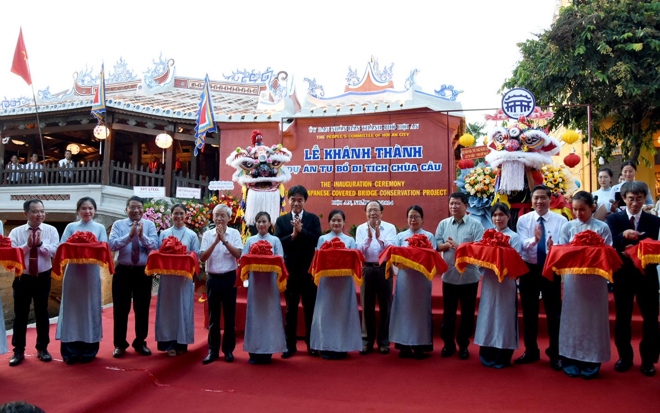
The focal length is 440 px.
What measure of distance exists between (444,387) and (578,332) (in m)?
1.17

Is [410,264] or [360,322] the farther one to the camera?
[360,322]

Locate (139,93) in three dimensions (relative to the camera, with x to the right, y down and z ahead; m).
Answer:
(-5.93, -3.52, 13.62)

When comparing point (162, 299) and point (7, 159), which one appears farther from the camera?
point (7, 159)

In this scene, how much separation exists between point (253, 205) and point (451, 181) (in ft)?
12.8

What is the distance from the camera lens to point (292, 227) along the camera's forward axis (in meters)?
4.50

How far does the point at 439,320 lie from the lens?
4.77 meters

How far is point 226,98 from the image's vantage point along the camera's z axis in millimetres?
13695

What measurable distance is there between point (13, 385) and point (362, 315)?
3.04 metres

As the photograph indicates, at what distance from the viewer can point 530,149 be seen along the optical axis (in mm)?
5652

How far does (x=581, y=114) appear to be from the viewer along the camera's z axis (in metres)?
9.60

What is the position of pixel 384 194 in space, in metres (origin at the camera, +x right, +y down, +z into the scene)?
(1.04, -0.24, 8.36)

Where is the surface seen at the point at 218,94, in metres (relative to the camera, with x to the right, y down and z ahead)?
(-3.58, -3.58, 13.99)

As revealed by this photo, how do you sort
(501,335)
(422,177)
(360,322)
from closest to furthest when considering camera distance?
(501,335), (360,322), (422,177)

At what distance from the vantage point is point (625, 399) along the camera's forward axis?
3.03 m

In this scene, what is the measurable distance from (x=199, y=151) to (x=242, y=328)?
29.2ft

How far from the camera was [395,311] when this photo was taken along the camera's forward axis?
419 cm

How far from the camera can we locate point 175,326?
4.20 metres

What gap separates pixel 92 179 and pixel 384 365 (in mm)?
9205

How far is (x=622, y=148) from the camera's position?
9477mm

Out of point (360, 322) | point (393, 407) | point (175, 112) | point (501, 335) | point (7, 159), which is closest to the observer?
point (393, 407)

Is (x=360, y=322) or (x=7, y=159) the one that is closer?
(x=360, y=322)

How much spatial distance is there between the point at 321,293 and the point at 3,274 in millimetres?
8802
